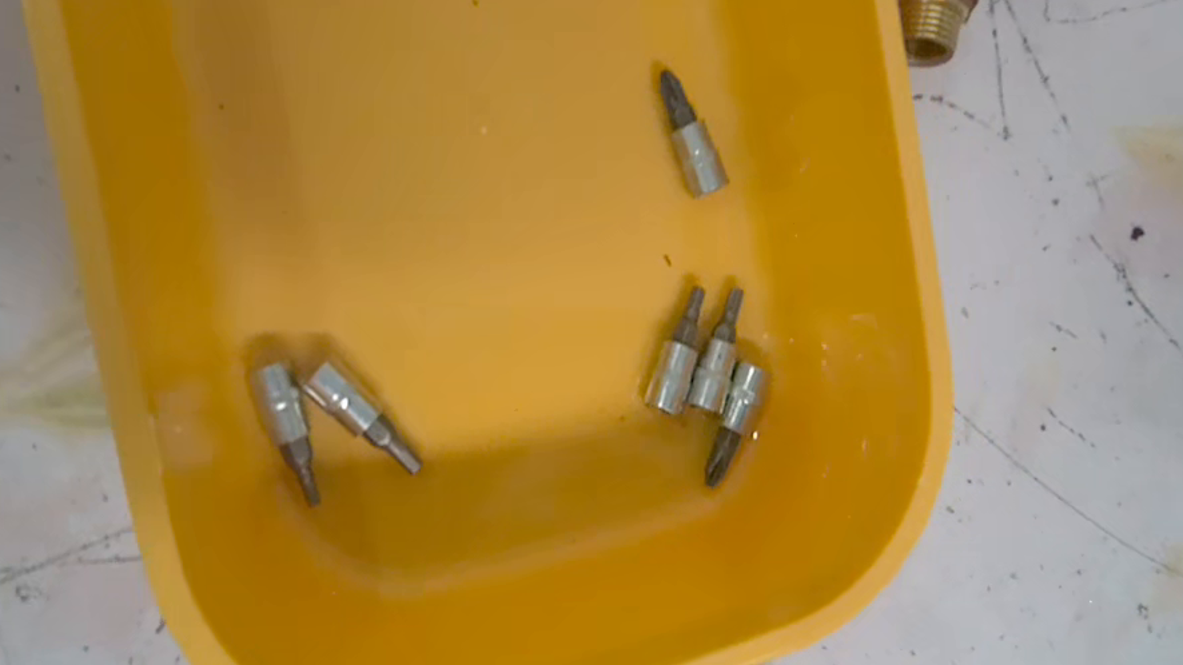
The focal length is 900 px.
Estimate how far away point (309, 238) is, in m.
0.22
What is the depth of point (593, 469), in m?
0.24
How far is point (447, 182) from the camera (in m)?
0.23
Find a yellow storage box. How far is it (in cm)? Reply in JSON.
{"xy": [917, 357], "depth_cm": 19.9}
